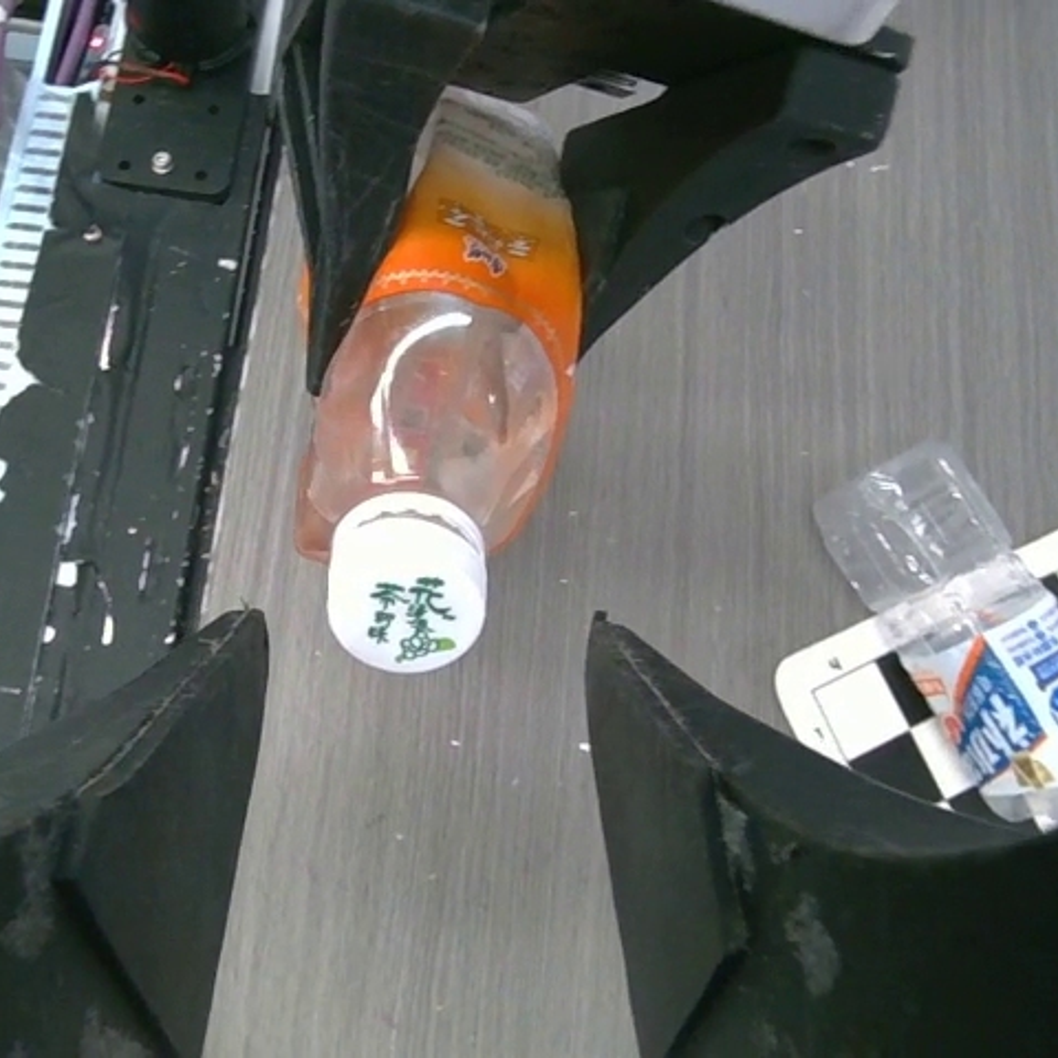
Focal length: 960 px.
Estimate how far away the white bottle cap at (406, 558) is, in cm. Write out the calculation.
Physical size ~ 3.5 cm
Edges: (406, 492), (406, 673)
Size in the image = 673 - 492 = 181 px
Depth = focal length * physical size / size in the image = 960 * 3.5 / 181 = 18.6 cm
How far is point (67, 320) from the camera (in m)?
0.481
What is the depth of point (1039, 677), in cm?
41.0
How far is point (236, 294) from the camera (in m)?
0.495
